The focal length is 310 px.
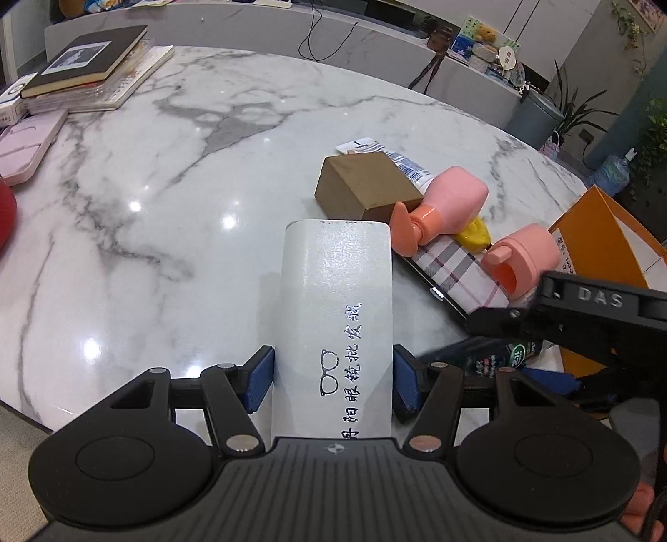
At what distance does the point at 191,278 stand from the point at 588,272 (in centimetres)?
35.0

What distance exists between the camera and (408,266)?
0.825ft

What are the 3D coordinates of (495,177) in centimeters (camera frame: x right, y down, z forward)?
(23.5, -14.6, 39.4)

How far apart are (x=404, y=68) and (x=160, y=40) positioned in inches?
55.37

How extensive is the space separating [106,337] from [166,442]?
0.148m

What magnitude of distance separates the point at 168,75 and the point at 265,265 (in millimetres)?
365

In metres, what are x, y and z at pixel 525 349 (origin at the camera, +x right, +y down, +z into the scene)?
(0.146, 0.055, 0.201)

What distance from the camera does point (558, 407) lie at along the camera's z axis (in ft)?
0.203

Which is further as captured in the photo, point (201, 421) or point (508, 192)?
point (508, 192)

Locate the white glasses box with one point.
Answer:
(337, 309)

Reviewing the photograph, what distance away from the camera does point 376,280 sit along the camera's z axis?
0.510 ft

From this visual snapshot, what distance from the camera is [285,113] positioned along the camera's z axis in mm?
332

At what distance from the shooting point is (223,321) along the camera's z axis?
187 mm

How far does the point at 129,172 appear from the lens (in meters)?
0.227

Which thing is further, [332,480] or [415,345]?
[415,345]

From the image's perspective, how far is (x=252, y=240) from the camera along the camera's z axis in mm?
225

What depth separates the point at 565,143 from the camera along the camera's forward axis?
1813 millimetres

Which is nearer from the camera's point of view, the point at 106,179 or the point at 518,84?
the point at 106,179
